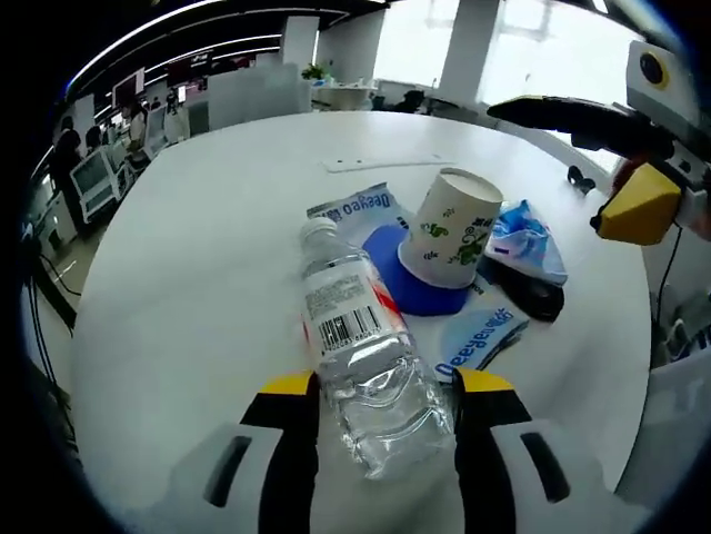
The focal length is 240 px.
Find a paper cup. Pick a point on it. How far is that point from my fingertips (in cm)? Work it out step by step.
Where the fingertips would meet: at (373, 364), depth ≈ 12.4 cm
Paper cup: at (442, 247), depth ≈ 16.6 cm
Forward = object depth - fingertip depth = 16.6 - 12.4 = 4.2 cm
Right of the fingertips ≈ 4.9 cm
Down from the fingertips ≈ -7.0 cm
Straight-line distance = √(forward² + right² + down²) = √(4.2² + 4.9² + (-7.0)²) = 9.5 cm
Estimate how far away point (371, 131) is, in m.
0.542
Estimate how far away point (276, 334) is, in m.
0.155
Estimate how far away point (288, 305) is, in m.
0.173
